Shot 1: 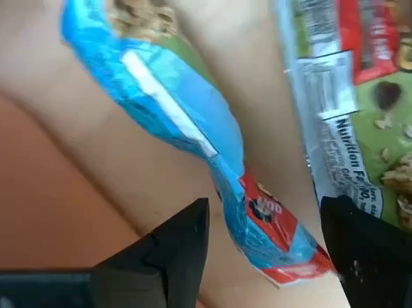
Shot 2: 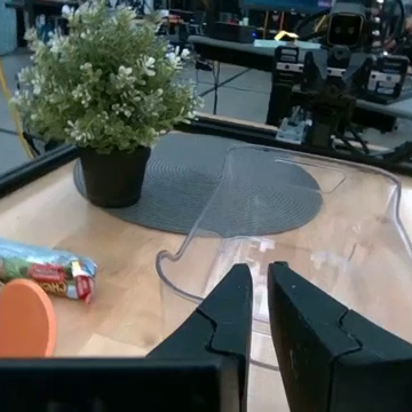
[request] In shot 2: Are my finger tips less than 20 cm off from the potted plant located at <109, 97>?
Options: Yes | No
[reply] No
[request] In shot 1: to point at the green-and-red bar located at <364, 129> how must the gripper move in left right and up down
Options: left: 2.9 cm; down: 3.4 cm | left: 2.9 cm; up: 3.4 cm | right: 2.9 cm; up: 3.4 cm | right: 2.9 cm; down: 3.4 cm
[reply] right: 2.9 cm; up: 3.4 cm
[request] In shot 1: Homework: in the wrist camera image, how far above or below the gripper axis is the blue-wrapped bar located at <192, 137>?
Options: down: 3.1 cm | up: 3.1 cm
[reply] up: 3.1 cm
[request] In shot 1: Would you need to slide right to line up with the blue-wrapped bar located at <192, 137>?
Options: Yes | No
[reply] No
